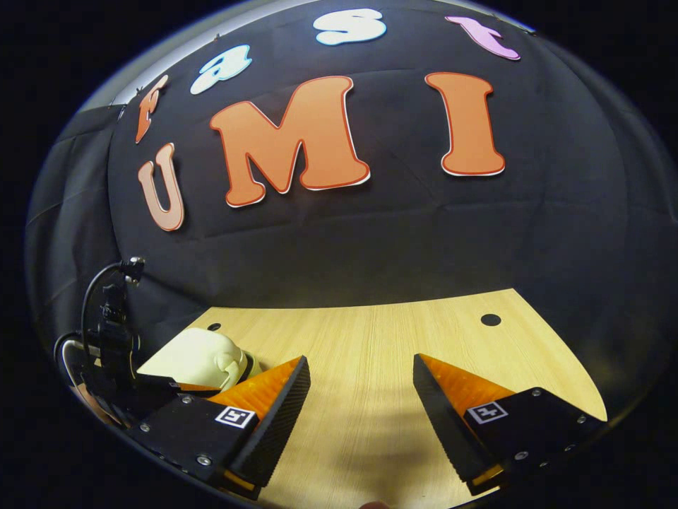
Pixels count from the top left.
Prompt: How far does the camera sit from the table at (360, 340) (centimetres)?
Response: roughly 50.2 cm

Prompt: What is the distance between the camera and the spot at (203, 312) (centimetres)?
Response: roughly 74.3 cm

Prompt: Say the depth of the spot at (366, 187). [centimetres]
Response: roughly 46.8 cm

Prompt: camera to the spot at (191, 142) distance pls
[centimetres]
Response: roughly 45.7 cm

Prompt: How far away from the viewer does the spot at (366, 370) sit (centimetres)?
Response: roughly 40.5 cm

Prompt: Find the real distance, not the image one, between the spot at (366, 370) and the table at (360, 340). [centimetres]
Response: roughly 10.3 cm

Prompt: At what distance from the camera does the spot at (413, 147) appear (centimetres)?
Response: roughly 40.6 cm

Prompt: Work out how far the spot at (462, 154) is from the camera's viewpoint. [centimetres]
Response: roughly 38.9 cm

